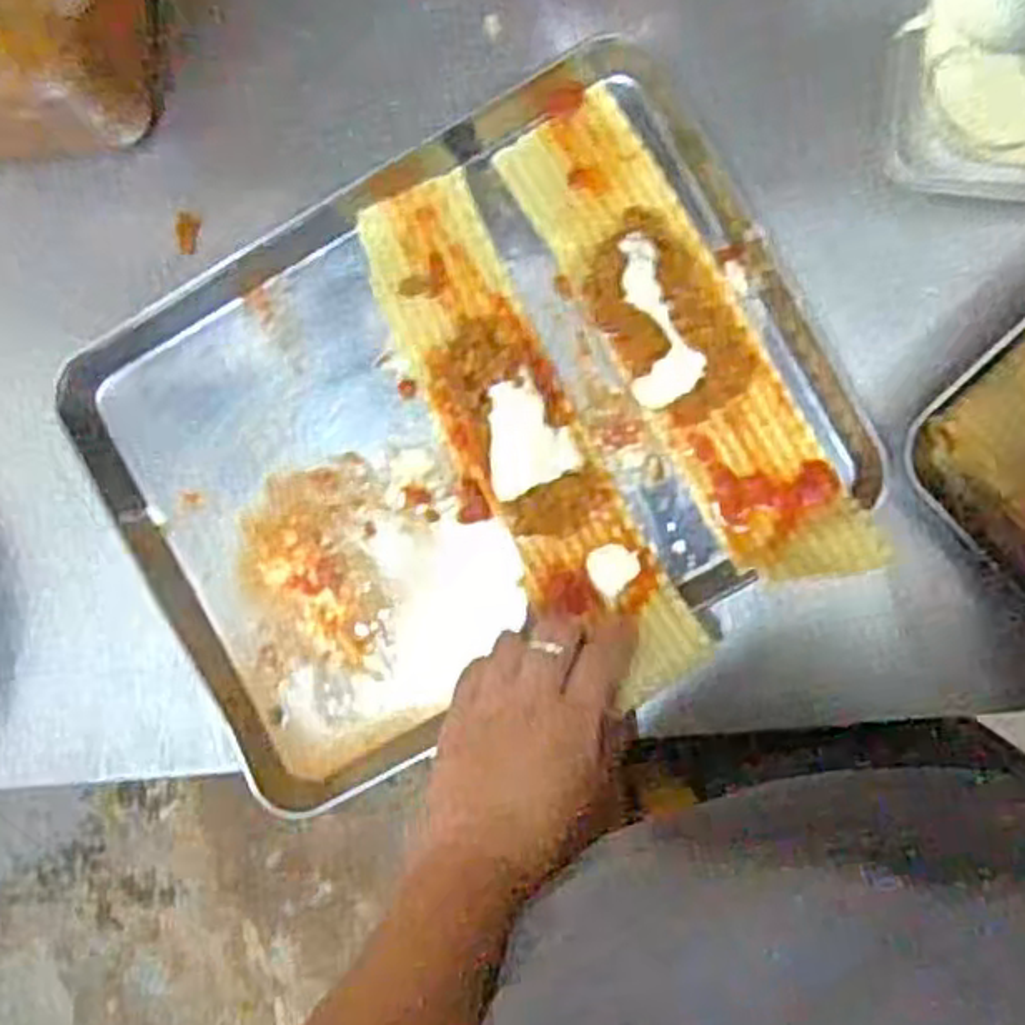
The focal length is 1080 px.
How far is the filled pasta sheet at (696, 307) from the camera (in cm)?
60.4
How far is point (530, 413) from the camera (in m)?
0.593
